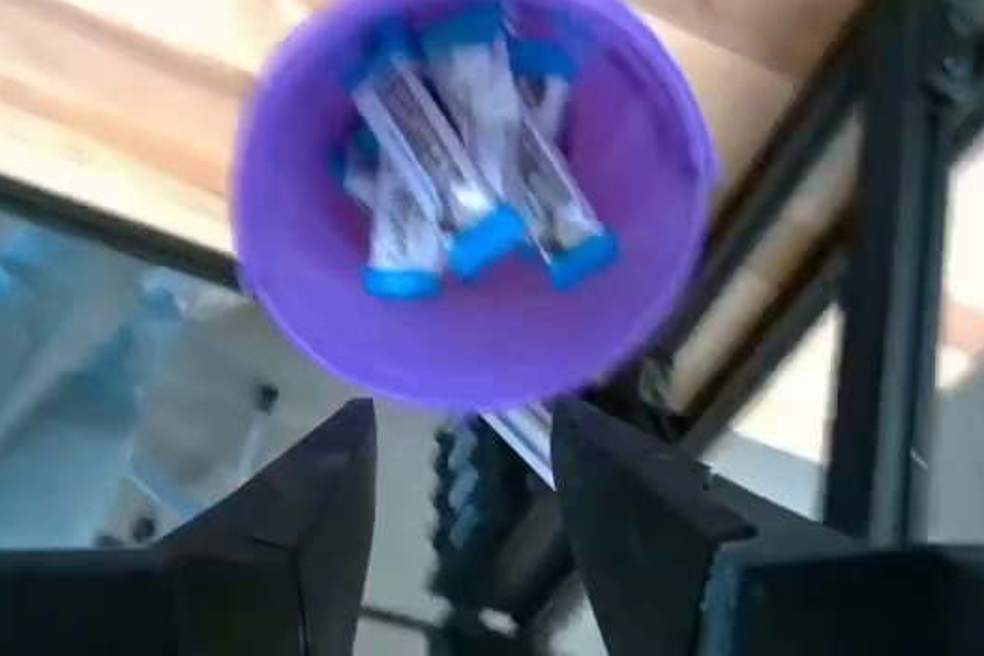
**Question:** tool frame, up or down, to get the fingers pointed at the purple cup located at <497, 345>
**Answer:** Down.

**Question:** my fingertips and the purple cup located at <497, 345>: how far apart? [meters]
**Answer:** 0.141 meters.

